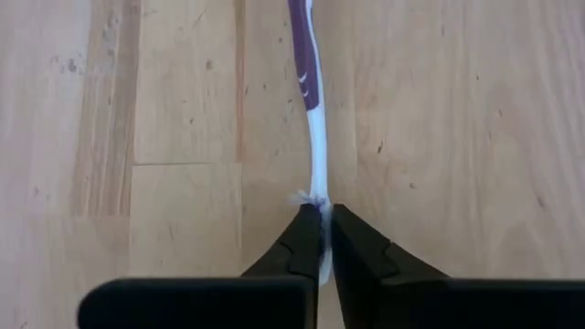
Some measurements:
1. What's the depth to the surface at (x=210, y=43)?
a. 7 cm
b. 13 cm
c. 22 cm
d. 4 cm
b.
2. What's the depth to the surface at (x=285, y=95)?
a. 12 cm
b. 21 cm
a.
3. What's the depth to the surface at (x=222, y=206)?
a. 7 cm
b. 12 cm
b.
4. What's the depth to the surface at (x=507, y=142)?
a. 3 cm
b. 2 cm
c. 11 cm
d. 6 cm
c.
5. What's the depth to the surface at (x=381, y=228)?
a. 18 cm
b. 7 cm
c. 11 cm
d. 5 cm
c.
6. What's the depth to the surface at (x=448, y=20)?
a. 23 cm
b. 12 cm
b.
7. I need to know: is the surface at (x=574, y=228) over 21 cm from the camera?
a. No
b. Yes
a.
